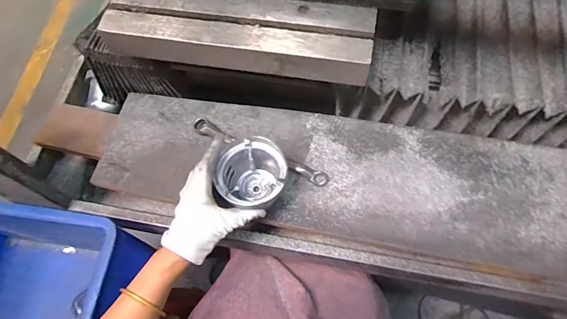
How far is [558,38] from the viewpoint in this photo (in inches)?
21.87

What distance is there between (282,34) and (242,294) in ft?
1.38

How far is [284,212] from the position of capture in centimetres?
55.6

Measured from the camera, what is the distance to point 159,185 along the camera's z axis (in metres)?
0.57

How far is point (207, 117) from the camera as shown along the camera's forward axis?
620mm

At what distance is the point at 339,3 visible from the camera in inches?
19.33

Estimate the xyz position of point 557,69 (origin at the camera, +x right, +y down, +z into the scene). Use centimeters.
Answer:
(36.8, -12.1, 54.2)

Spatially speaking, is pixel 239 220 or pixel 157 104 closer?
pixel 239 220

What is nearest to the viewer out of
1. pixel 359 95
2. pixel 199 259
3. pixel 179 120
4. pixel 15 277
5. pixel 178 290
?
pixel 199 259

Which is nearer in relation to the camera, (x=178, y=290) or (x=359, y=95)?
(x=359, y=95)

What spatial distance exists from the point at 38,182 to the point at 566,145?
2.431ft

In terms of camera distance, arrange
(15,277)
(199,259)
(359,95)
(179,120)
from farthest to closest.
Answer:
(15,277) > (179,120) > (359,95) > (199,259)

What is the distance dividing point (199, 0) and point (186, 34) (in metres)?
0.06

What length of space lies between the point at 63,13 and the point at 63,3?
0.157 feet

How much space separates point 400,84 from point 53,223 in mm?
527

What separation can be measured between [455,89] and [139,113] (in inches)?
18.46

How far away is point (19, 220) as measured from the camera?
57.0 cm

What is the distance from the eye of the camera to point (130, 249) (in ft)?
1.91

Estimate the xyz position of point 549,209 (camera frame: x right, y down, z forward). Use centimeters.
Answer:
(35.9, 6.7, 54.3)

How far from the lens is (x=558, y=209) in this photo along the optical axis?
1.781ft

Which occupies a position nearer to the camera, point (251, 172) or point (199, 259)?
point (199, 259)

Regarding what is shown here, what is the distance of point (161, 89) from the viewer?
63.7 centimetres

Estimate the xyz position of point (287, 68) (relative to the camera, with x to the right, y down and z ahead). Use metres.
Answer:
(0.005, -0.113, 0.499)
